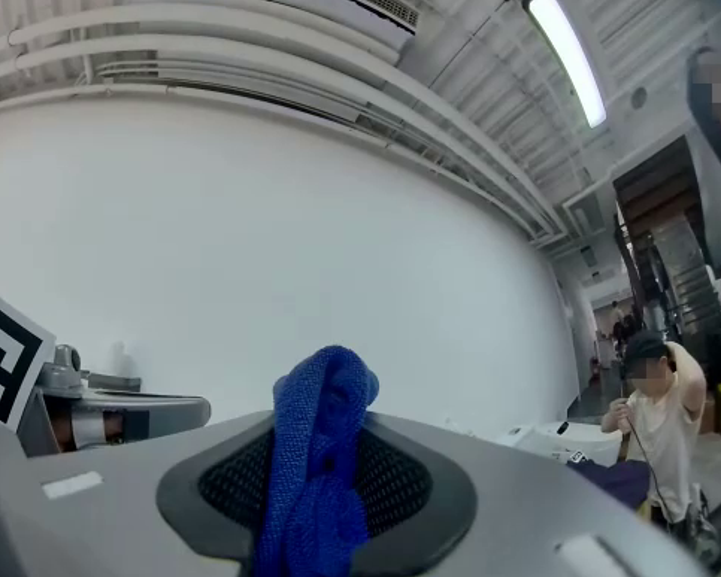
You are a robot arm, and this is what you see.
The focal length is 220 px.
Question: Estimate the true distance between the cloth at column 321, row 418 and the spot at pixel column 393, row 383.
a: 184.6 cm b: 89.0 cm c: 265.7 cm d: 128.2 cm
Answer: b

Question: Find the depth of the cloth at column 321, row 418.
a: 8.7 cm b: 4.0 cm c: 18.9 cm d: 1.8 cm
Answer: a

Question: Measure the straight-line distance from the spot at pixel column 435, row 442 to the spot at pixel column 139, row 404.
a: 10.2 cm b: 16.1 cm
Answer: b

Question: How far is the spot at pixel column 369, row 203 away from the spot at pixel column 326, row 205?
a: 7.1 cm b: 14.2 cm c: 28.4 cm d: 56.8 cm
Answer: c

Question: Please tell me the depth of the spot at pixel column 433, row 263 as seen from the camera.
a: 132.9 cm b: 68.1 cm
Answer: a

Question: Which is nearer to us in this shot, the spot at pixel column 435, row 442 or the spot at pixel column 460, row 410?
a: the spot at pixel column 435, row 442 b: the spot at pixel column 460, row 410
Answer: a

